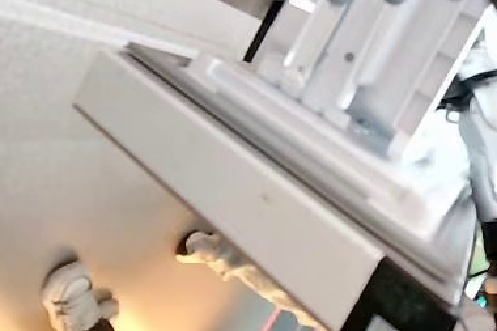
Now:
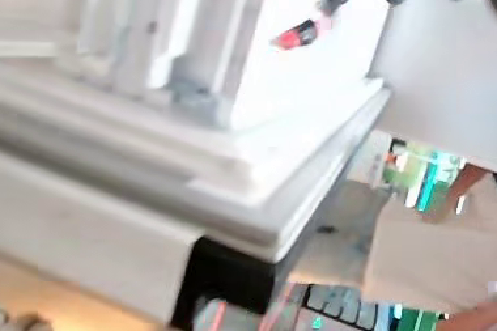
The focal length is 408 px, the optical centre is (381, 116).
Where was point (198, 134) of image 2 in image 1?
[368, 156]
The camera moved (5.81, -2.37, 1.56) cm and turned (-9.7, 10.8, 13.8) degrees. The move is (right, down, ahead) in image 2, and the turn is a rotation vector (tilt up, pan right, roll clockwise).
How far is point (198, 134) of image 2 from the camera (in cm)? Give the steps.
Same point in image 1: (368, 156)
Lens distortion: small
Without the rotation = (368, 156) rotated by (9.7, -10.8, -13.8) degrees = (292, 99)
Disparity in x = 292 - 198 = 94 px
Pixels from centre = 292 - 381 = -89 px
Depth = (focal length * move right - pixels from centre * move ahead) / disparity = (408 * 5.81 - (-89) * 1.56) / 94 = (2370.48 - (-138.84)) / 94 = 2509.32 / 94 = 26.7 cm
